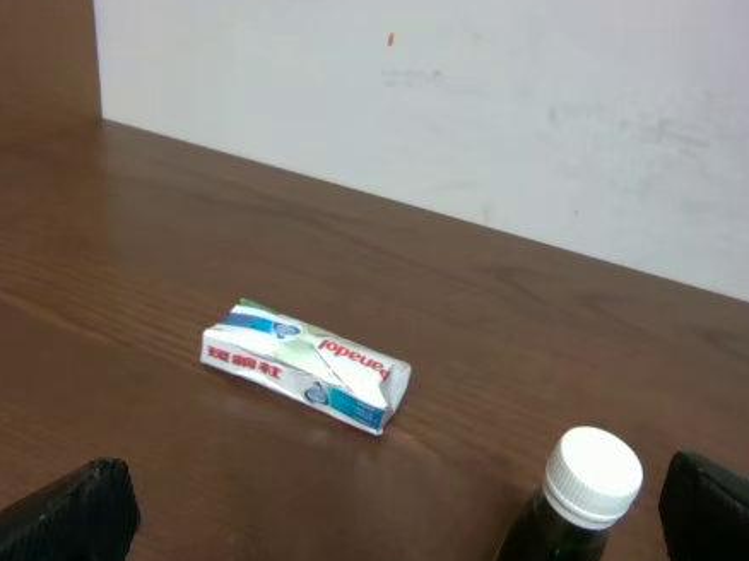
Prompt: Looking at a see-through print of this image from behind, is the white cap at pixel (573, 517) to the left or right of the packet at pixel (306, 365)?
Response: left

Prompt: Compared with the packet at pixel (306, 365), does the white cap at pixel (573, 517) need the focus ring turned more toward infinity?
Response: no

Prompt: After a horizontal mirror of the image, is the packet at pixel (306, 365) found to the left or right of the white cap at pixel (573, 517)?
Response: right

Prompt: With fake shallow focus locked on the nearest part of the scene, which of the packet at pixel (306, 365) or the white cap at pixel (573, 517) would look crisper?
Response: the white cap

